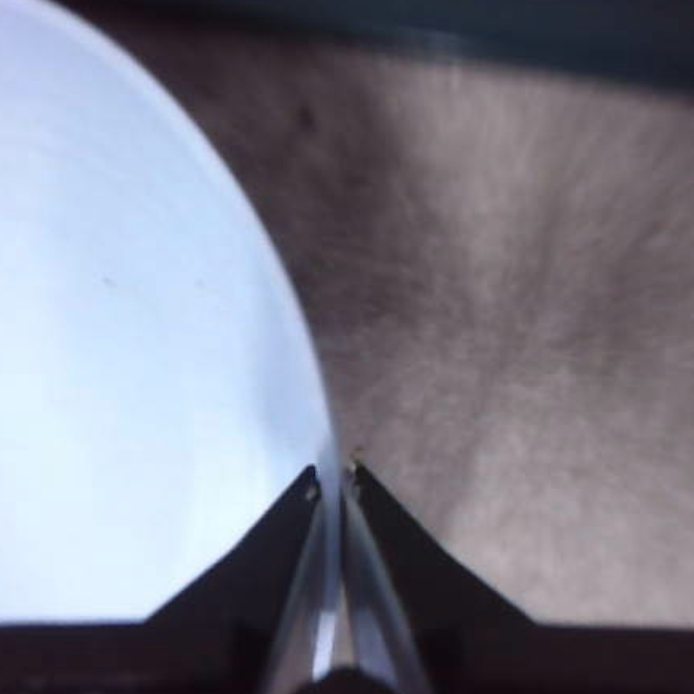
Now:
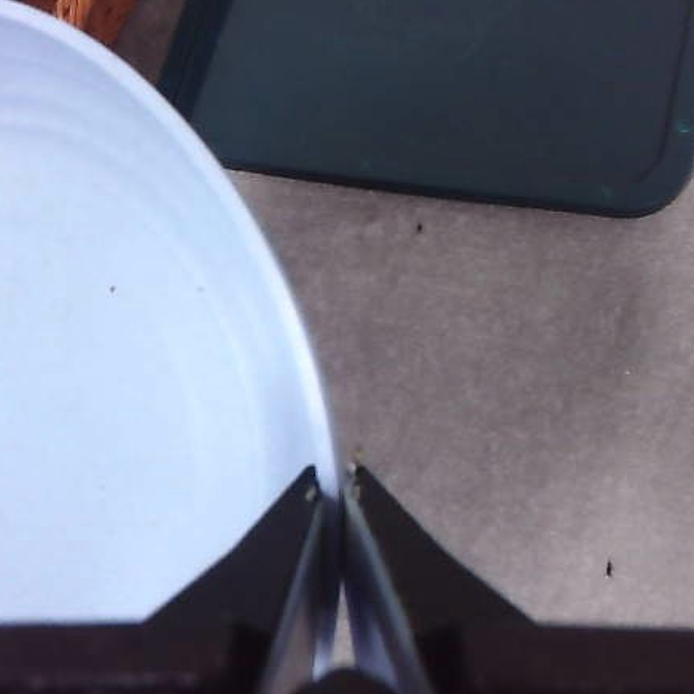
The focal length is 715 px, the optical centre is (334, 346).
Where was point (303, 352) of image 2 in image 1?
moved
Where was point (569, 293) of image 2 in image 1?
[608, 285]
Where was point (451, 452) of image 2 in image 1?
hidden
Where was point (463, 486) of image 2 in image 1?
hidden
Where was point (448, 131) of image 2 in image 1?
out of view
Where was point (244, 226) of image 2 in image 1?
moved
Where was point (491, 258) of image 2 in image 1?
[450, 200]
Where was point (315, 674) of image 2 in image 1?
moved
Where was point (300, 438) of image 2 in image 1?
moved
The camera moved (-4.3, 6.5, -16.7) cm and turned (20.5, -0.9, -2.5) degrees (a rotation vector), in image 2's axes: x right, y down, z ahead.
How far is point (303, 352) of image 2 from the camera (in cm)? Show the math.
Match in image 1: it moved, so can't triangulate
Depth by eye ≈ 12.5 cm
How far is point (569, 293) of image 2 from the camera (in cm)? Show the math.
Match in image 1: (608, 285)
Lens distortion: small
Corrected for the turn = (608, 285) rotated by (-20.5, 0.9, 2.5) degrees = (628, 559)
Shift in y = 559 - 293 = 266 px
Pixels from centre = 559 - 346 = 213 px
Depth = (focal length * move down - pixels from centre * move ahead) / shift = (715 * 6.5 - 213 * (-16.7)) / 266 = (4647.5 - (-3557.1)) / 266 = 8204.6 / 266 = 30.8 cm
